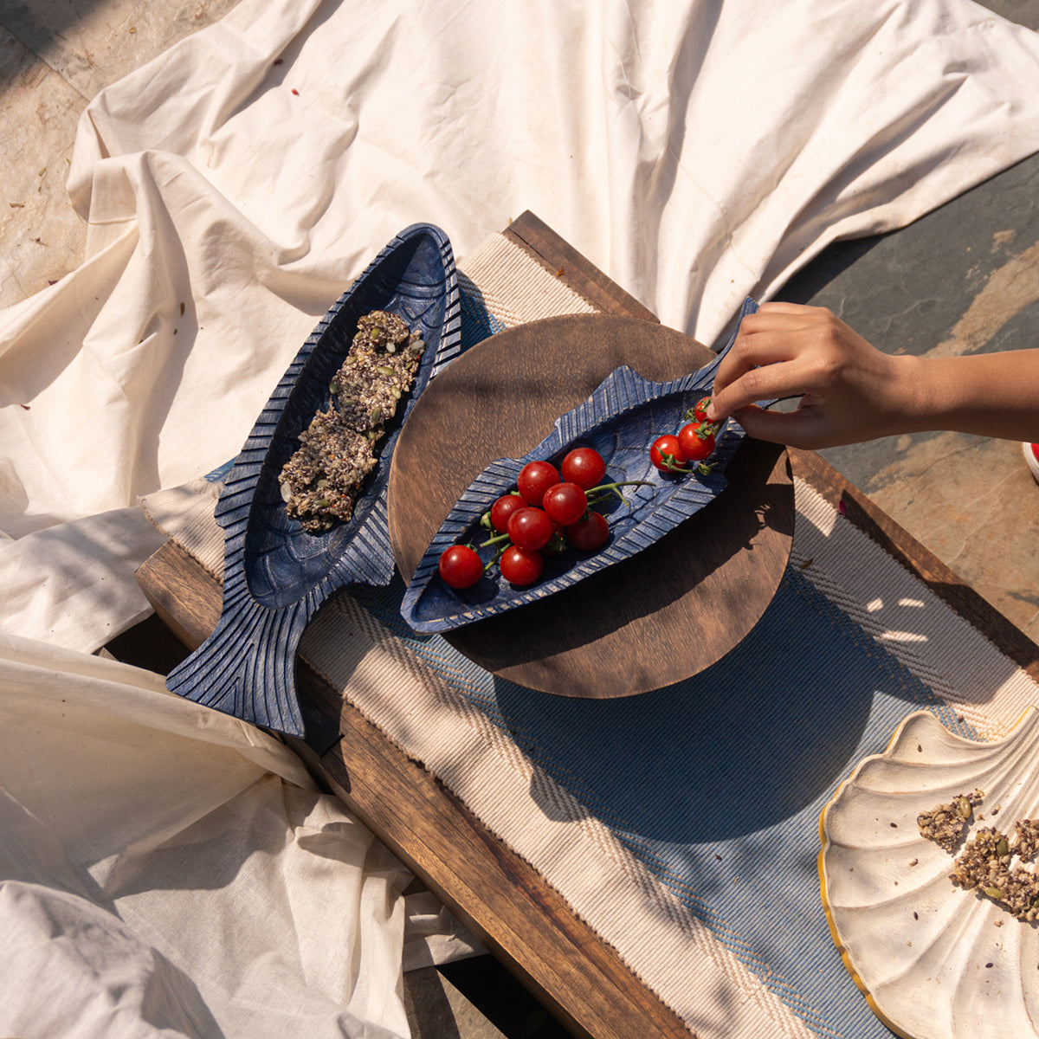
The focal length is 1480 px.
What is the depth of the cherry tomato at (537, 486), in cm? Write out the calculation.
Opposite edges: (553, 466), (526, 502)
True size ≈ 3.0 cm
Apparent size = sqrt((553 - 526)^2 + (502 - 466)^2) = 45 px
Depth = focal length * true size / apparent size = 1480 * 3.0 / 45 = 98.7 cm
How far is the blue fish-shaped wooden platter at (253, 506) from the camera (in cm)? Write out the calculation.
Opposite edges: (414, 225), (266, 728)
True size ≈ 38.0 cm
Apparent size = sqrt((414 - 266)^2 + (728 - 225)^2) = 524 px
Depth = focal length * true size / apparent size = 1480 * 38.0 / 524 = 107.3 cm
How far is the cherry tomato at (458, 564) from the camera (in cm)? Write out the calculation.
Opposite edges: (438, 566), (483, 566)
True size ≈ 3.0 cm
Apparent size = 483 - 438 = 45 px
Depth = focal length * true size / apparent size = 1480 * 3.0 / 45 = 98.7 cm
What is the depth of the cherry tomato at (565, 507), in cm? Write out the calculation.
Opposite edges: (542, 504), (587, 504)
True size ≈ 2.9 cm
Apparent size = 587 - 542 = 45 px
Depth = focal length * true size / apparent size = 1480 * 2.9 / 45 = 95.4 cm
